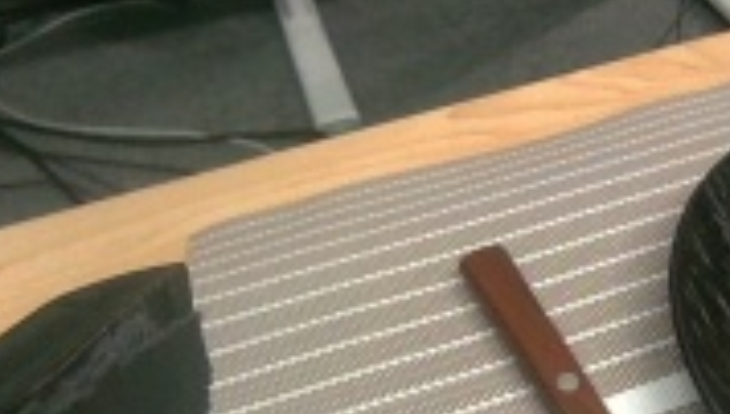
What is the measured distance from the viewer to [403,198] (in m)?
0.340

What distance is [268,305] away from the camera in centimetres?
30.2

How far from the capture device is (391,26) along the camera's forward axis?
1733mm

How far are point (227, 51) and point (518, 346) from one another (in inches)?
60.50

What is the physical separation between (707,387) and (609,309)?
5.9 cm

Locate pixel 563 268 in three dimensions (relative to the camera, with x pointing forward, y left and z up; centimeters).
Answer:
(29.0, -6.6, -2.0)

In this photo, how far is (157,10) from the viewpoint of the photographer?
1.895 meters

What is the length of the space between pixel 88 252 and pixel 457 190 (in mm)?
143

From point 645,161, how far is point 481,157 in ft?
0.224

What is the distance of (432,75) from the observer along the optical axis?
1.585 m

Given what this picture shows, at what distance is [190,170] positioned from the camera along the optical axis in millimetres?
1469

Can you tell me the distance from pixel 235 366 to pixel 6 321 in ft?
0.334

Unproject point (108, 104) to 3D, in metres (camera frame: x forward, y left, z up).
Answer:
(1.652, 0.419, 0.170)

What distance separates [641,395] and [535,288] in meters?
0.054

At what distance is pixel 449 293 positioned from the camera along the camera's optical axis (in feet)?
0.955

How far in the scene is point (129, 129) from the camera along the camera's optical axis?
5.173 feet

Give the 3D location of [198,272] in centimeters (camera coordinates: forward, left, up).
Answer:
(32.5, 5.5, -2.3)

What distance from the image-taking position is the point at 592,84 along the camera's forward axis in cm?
40.5
